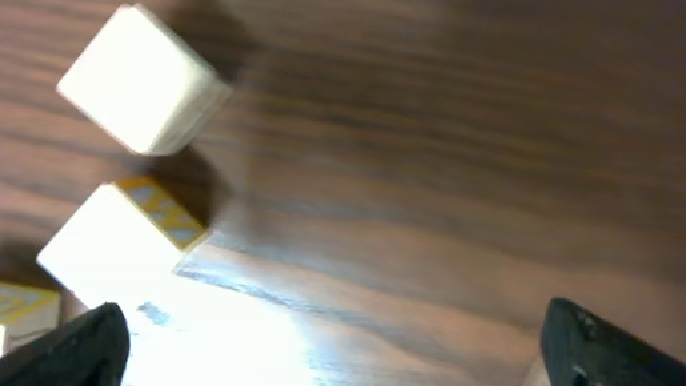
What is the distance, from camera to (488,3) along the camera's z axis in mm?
148

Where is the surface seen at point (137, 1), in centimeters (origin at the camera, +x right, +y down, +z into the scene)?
(-7.0, -6.5, 14.2)

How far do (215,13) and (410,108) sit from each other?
0.074 meters

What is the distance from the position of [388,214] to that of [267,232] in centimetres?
4.3

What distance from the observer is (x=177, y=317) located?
153mm

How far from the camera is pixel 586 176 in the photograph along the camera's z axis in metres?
0.155

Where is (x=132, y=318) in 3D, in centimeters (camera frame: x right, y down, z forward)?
(-7.6, 4.5, 15.3)

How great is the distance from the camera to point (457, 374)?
15.9 centimetres

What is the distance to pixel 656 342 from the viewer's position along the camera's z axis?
0.530ft

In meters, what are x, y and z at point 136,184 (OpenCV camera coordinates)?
(-0.065, -0.003, 0.134)

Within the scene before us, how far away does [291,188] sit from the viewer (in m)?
0.151

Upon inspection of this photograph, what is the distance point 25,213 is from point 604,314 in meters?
0.209

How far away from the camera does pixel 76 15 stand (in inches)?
5.59

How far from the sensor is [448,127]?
0.151 m

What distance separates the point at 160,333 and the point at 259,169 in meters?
0.069

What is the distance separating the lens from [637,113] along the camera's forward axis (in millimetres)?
154

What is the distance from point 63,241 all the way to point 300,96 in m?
0.085

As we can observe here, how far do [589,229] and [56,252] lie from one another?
0.173m
